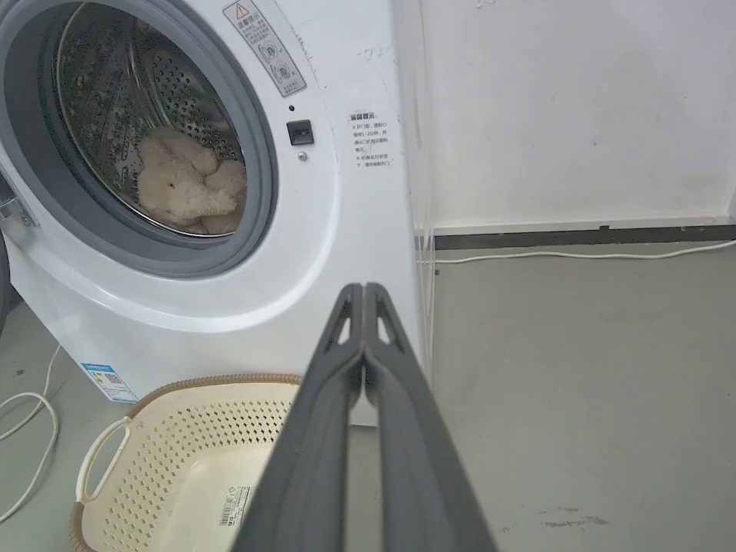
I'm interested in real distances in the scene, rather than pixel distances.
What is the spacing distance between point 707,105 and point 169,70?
1.00m

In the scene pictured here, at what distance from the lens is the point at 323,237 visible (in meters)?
0.40

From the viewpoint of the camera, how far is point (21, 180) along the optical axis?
0.43 metres

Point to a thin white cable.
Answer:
(604, 256)

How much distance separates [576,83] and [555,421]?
24.28 inches

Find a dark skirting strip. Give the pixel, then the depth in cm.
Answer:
[632,235], 86.6 cm

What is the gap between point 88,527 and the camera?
16.13 inches

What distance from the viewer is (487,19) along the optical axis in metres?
0.68

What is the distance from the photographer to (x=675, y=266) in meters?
0.81

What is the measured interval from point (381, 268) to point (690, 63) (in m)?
0.74

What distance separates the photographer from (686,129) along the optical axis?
73.4cm

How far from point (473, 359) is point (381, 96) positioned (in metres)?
0.54

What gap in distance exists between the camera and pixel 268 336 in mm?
493

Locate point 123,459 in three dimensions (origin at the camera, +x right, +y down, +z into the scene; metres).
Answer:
(-0.332, 0.250, 0.490)

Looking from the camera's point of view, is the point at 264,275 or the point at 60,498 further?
the point at 60,498

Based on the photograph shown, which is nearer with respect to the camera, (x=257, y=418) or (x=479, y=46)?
(x=257, y=418)

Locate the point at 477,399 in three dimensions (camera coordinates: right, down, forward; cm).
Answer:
(18.2, 20.7, 63.8)

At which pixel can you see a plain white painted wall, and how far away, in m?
[594,92], 0.721 m

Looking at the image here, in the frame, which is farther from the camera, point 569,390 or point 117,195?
point 569,390

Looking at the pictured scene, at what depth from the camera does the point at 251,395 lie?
0.55m
